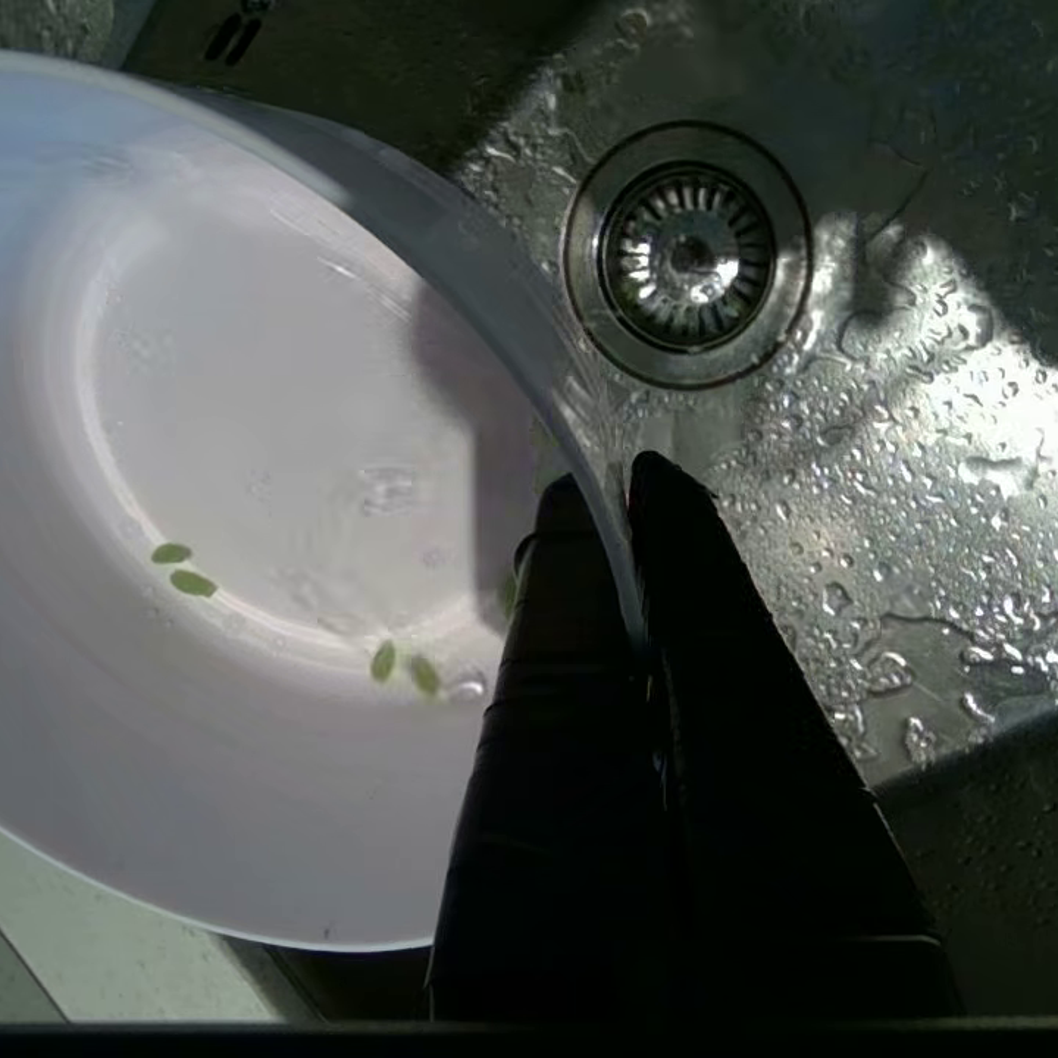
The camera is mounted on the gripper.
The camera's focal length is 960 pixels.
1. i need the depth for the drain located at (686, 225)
About 41.5 cm.
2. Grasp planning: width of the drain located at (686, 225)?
I'd estimate 10.9 cm.
